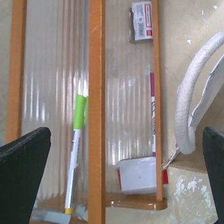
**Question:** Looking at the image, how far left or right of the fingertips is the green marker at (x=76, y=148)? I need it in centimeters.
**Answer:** Something like 6.6 centimeters to the left.

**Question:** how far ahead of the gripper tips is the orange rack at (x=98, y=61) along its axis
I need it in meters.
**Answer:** Around 0.152 meters forward.

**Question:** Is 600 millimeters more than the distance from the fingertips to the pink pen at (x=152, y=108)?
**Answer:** Yes.

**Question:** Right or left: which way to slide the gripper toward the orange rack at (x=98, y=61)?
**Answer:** The orange rack at (x=98, y=61)? left.

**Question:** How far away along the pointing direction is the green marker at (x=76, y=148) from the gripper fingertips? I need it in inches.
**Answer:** Close to 2.8 inches.

